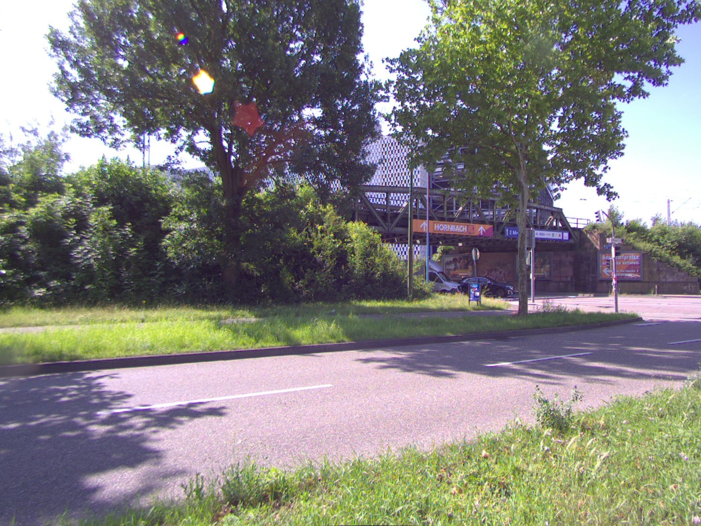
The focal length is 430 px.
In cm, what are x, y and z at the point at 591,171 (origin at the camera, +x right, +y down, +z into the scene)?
(1031, -378, 1796)

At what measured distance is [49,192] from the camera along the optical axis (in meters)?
21.7

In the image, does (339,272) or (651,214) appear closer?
(339,272)

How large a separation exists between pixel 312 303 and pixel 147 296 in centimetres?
725

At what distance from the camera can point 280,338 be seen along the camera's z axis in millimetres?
9575

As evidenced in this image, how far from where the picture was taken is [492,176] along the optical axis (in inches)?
669

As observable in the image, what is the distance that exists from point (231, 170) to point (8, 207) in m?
10.1

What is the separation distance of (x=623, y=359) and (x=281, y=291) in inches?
643

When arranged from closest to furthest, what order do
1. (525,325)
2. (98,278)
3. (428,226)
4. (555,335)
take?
(555,335) < (525,325) < (98,278) < (428,226)

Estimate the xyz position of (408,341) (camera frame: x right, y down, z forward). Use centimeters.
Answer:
(141, 184, 1041)

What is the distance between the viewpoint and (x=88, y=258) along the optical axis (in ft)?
61.2

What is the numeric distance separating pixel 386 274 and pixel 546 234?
84.1 ft

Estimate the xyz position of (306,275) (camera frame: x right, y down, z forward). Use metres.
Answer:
(-2.24, 0.63, 22.48)

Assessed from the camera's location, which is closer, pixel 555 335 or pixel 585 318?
pixel 555 335

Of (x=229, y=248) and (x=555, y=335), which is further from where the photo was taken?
(x=229, y=248)

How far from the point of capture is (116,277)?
65.0ft

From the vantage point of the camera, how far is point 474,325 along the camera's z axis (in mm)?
12037

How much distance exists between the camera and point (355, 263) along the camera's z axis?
23093mm

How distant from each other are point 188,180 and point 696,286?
1757 inches

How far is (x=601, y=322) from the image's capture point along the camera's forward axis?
14494 millimetres

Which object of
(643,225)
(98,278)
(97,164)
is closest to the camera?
(98,278)

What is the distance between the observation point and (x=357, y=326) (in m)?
10.7

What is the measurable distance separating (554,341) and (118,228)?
20663 mm
